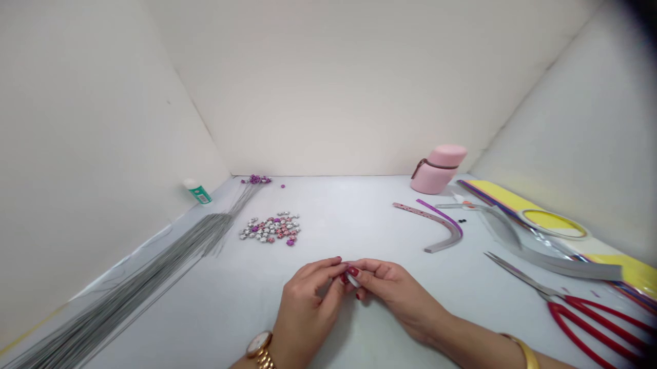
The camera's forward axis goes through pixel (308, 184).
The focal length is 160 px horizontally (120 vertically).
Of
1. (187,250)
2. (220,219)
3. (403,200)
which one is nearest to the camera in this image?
(187,250)

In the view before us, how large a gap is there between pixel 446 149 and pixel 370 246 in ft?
1.13

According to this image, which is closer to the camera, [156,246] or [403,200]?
[156,246]

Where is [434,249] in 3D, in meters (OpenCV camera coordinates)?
(0.230, 0.158, 0.292)

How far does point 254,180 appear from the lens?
20.24 inches

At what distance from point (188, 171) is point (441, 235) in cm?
62.8

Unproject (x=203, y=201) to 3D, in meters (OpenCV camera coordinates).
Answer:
(-0.272, 0.056, 0.411)

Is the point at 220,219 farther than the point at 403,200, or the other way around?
the point at 403,200

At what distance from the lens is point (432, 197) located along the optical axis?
0.42 meters

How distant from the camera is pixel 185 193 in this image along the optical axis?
42.8 centimetres

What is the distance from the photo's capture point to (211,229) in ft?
1.13

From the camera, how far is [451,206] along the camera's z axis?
0.39 meters

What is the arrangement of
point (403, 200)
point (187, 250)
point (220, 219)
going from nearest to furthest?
point (187, 250)
point (220, 219)
point (403, 200)

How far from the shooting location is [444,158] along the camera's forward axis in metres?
0.38

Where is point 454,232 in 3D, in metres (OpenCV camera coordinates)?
(0.296, 0.129, 0.325)

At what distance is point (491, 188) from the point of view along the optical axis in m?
0.62

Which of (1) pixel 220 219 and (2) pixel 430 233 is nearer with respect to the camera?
(2) pixel 430 233

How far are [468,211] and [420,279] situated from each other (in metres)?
0.26

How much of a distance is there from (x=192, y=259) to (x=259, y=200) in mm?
206

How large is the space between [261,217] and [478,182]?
869mm

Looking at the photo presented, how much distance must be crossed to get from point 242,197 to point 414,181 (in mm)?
487

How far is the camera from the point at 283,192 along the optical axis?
1.535ft

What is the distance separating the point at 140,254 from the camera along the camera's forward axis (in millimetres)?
303
